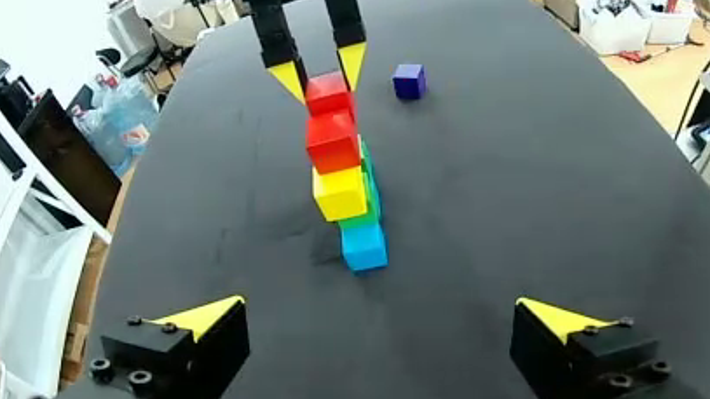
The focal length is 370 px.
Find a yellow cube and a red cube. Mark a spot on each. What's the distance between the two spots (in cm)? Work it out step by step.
Yellow cube: pixel (339, 192), depth ≈ 24.4 cm
Red cube: pixel (332, 131), depth ≈ 24.1 cm
Gap across the image ≈ 4.1 cm
Depth gap = 24.4 - 24.1 = 0.3 cm
Total distance = √(gap across the image² + depth gap²) = √(4.1² + 0.3²) = 4.1 cm
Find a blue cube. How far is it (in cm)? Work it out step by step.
Position in the image: (363, 241)
Edge pixels: (361, 225), (366, 269)
Apparent size = √((366 - 361)² + (269 - 225)²) = 44 px
Real size ≈ 3.6 cm
Depth = focal length × real size / apparent size = 370 × 3.6 / 44 = 30.3 cm
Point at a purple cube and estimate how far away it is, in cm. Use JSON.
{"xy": [409, 79], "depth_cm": 41.6}
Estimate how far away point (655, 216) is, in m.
0.26
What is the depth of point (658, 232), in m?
0.25
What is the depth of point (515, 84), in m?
0.42
